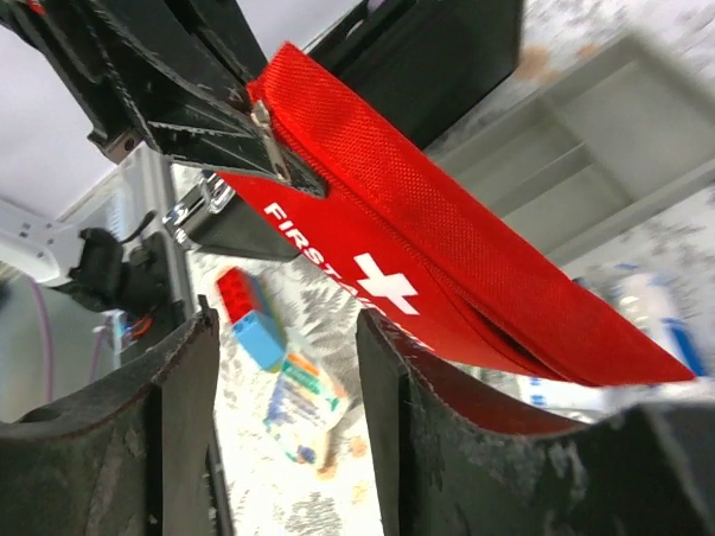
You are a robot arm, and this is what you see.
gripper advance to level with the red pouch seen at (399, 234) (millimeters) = 32
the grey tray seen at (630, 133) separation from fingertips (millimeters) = 409
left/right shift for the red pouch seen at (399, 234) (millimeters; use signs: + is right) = +36
